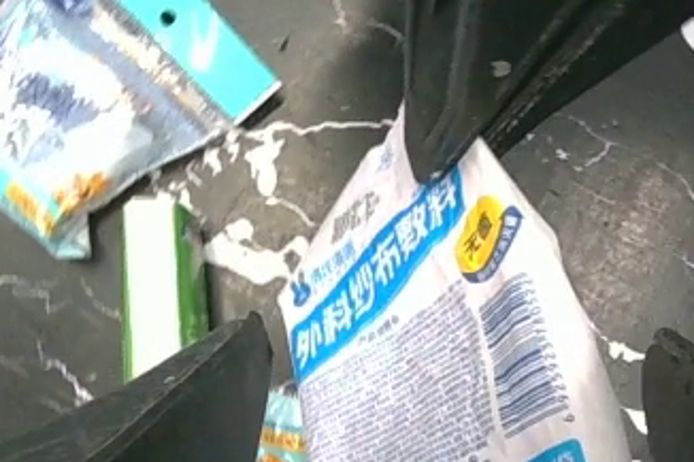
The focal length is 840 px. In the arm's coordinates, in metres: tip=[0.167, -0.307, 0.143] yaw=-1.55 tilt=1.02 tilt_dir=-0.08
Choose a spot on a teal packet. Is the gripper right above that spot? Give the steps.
Teal packet: pixel (105, 69)
Where the gripper would land: (436, 351)
Error right in the picture ≈ -0.093 m
Error up in the picture ≈ 0.087 m
Picture right, in the arm's axes = (cos(yaw), sin(yaw)) = (cos(-1.55), sin(-1.55)) = (0.021, -1.000)
Picture up, in the arm's axes = (-sin(yaw), cos(yaw)) = (1.000, 0.021)
Move = error right × picture right + error up × picture up = -0.093 × (0.021, -1.000) + 0.087 × (1.000, 0.021) = (0.085, 0.095) m
New position = tip + move = (0.167, -0.307) + (0.085, 0.095) = (0.252, -0.212) m
Distance to move = √(0.085² + 0.095²) = 0.127 m
Lined up (within 0.02 m)? 0.127 ≥ 0.02, so no
